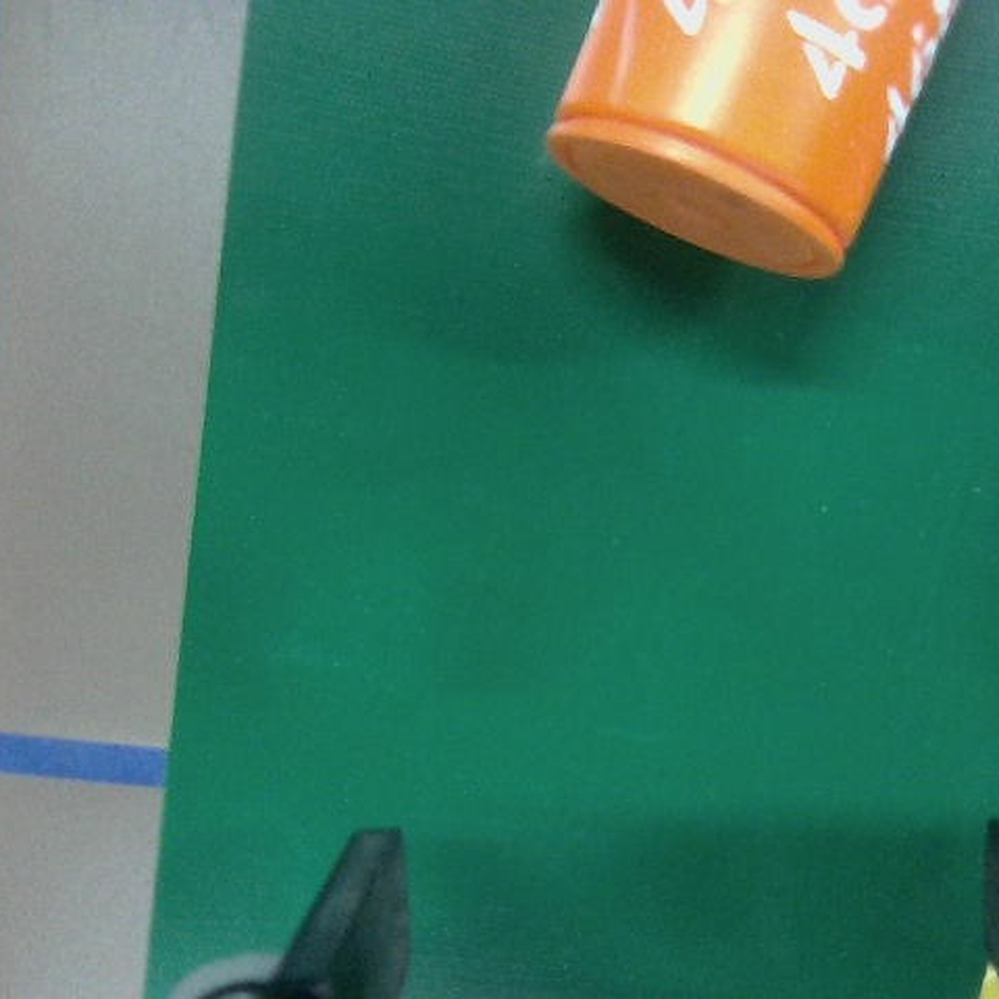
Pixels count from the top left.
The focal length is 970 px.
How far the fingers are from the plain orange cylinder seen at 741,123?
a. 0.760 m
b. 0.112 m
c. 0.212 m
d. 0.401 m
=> b
